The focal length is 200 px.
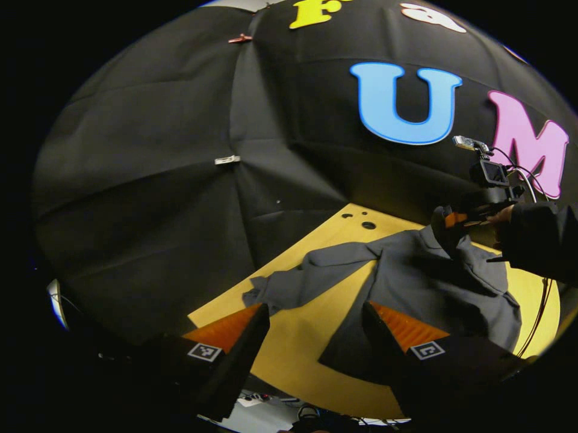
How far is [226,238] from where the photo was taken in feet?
2.62

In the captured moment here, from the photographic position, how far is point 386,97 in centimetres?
41.7

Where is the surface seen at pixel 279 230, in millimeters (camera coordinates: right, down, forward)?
(-47, 70, 882)

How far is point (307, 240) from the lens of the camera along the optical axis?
590mm

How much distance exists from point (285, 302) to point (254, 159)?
2.048 ft

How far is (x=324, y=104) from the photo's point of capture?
1.862 ft

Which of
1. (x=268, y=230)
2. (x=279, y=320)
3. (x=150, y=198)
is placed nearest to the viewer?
(x=279, y=320)

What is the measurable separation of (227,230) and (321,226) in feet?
1.32

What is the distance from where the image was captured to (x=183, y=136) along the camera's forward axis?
0.56 m

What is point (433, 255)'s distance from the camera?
434mm

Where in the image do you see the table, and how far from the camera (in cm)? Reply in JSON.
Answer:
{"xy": [291, 355], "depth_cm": 24.7}

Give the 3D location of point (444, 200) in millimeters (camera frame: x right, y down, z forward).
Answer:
(521, -67, 494)

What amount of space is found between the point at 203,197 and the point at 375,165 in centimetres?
64.7

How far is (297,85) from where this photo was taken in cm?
57.4

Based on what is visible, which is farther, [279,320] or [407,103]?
[407,103]

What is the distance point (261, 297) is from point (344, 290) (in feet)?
0.59

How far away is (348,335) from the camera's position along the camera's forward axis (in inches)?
10.50

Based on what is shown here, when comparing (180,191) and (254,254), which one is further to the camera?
(254,254)
